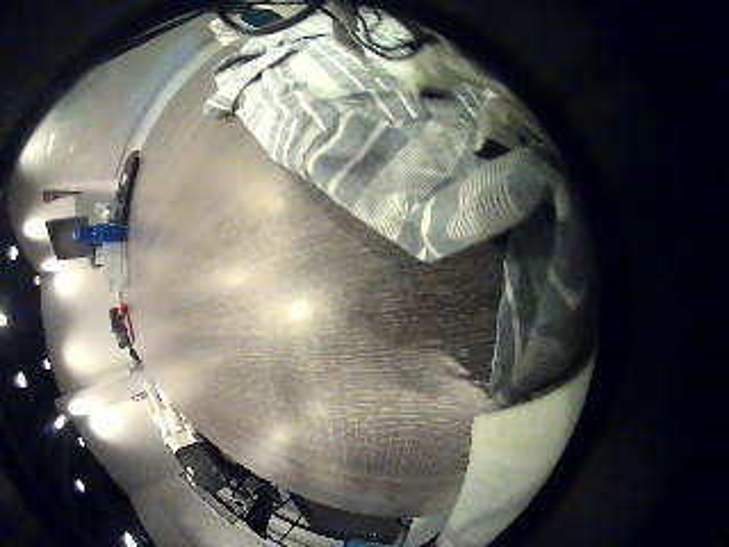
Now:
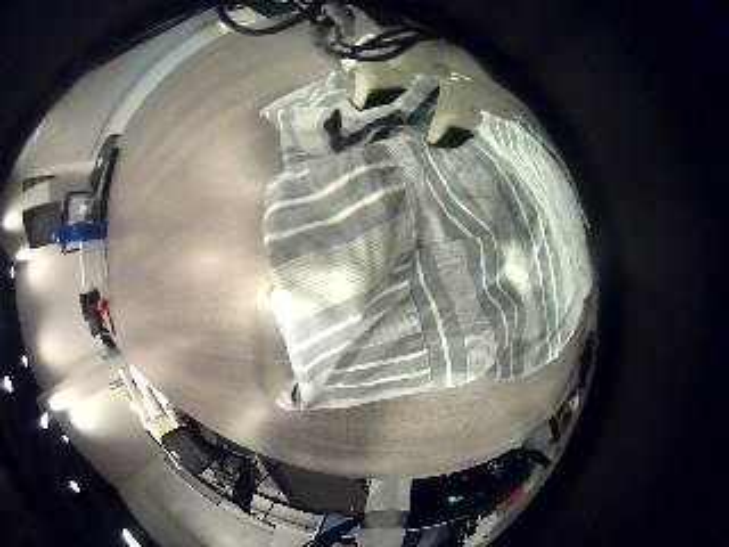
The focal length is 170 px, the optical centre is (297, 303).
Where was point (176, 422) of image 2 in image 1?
[194, 438]
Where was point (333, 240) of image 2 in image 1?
moved
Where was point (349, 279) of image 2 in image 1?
moved
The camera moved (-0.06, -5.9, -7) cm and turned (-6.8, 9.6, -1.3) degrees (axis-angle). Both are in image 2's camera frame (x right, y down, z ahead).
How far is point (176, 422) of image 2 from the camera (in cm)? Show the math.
Match in image 1: (194, 438)
Lens distortion: too large to triangulate
Depth by eye ≈ 96.4 cm
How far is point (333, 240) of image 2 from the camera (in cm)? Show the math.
Match in image 1: it moved, so can't triangulate
Depth by eye ≈ 6.2 cm
